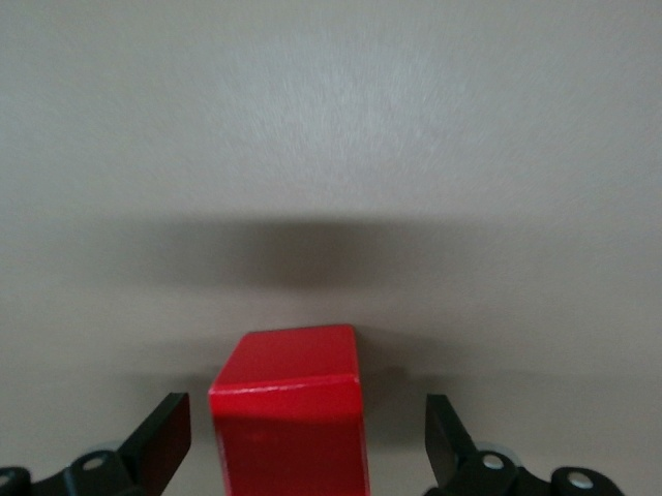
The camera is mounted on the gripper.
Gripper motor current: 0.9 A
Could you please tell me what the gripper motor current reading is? The gripper motor current reading is 0.9 A.
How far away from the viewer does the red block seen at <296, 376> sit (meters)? Depth: 0.131 meters.
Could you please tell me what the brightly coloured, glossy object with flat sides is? A red block
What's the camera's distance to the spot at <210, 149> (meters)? Around 0.161 meters.
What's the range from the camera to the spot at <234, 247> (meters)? 0.168 meters, roughly.
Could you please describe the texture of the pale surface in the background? The pale surface looks mostly plain, with a fine, faint grain and a soft sheen.
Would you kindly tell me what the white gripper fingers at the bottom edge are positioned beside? The gripper fingers are actually black, not white, and they are on either side of a block.
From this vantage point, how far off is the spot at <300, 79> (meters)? Its depth is about 0.156 meters.
